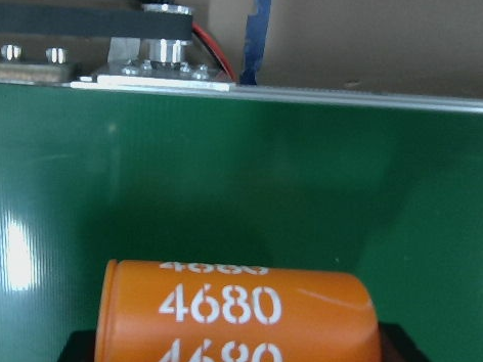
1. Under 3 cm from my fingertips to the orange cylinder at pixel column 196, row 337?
no
